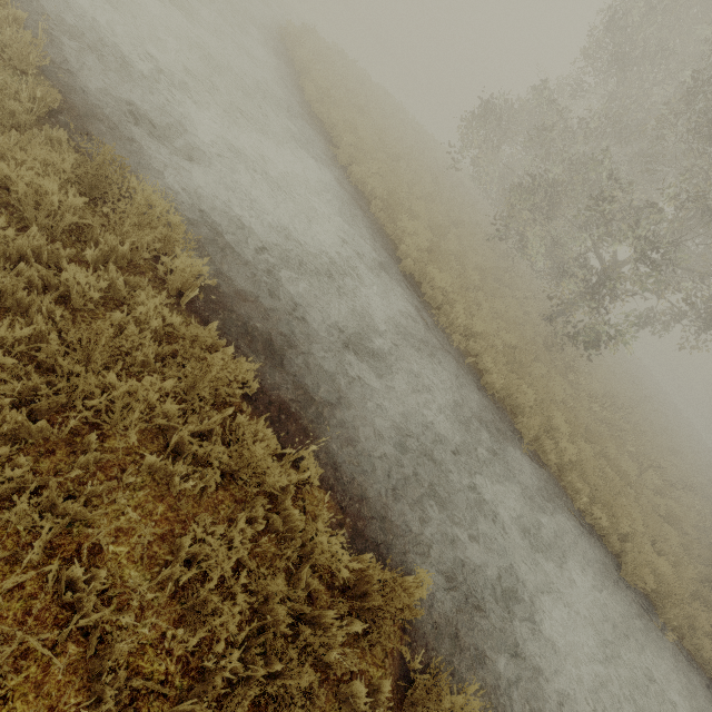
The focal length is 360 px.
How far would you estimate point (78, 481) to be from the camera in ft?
9.04

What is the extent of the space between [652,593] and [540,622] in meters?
5.19

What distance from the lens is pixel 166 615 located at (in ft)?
8.71

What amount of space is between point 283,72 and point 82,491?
50.0 ft

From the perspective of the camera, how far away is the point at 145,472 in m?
3.07

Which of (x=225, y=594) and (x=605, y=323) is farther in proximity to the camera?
(x=605, y=323)

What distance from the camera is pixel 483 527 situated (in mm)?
5898

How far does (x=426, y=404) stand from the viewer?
6.86 m

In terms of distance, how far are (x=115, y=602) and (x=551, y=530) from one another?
7.68m

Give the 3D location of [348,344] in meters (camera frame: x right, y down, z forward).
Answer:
(-0.13, -0.21, 6.26)

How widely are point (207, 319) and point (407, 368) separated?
4.00 m

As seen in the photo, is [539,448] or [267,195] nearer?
[267,195]

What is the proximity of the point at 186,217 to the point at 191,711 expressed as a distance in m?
5.48

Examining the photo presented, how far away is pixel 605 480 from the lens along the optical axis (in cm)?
991

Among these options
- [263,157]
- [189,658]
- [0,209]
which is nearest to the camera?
[189,658]

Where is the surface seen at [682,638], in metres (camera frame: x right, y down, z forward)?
(7.72, 6.67, 8.41)

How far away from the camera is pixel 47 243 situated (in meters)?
3.33

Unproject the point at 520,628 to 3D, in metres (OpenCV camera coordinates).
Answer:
(2.38, 3.94, 5.16)

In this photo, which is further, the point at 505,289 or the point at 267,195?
the point at 505,289

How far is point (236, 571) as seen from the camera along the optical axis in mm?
3117

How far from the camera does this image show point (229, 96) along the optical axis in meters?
9.00

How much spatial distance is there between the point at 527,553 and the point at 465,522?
1714 millimetres

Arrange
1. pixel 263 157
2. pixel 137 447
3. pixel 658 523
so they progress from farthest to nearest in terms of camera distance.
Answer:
pixel 658 523
pixel 263 157
pixel 137 447
